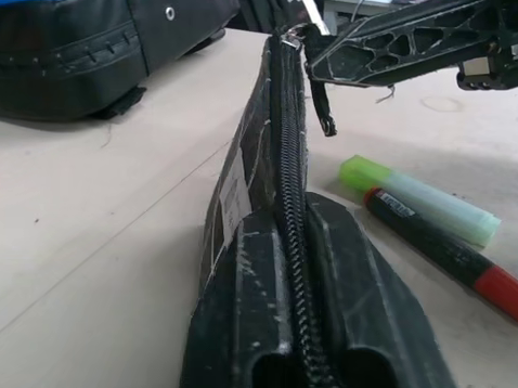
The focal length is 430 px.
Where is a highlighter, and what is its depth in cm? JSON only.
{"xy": [423, 201], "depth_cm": 28.4}
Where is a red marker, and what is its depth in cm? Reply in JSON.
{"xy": [456, 258], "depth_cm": 23.8}
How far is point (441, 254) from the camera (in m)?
0.24
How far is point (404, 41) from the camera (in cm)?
15.6
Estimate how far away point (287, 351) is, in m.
0.06
